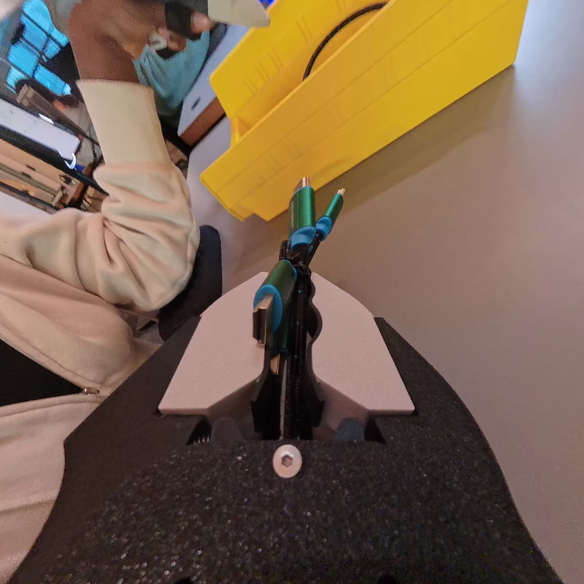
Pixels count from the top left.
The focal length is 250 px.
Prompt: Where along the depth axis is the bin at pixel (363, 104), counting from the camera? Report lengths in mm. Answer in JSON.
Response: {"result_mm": 207}

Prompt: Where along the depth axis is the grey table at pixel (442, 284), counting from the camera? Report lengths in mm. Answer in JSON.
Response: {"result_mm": 177}

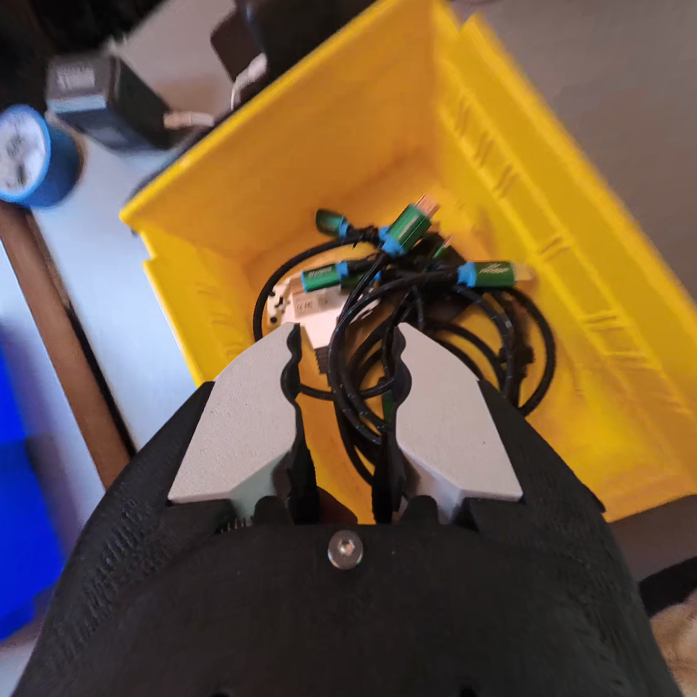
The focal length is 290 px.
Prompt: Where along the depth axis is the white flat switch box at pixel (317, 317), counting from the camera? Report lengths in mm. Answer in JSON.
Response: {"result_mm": 228}

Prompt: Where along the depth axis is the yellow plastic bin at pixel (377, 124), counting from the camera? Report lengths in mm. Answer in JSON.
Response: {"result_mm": 198}

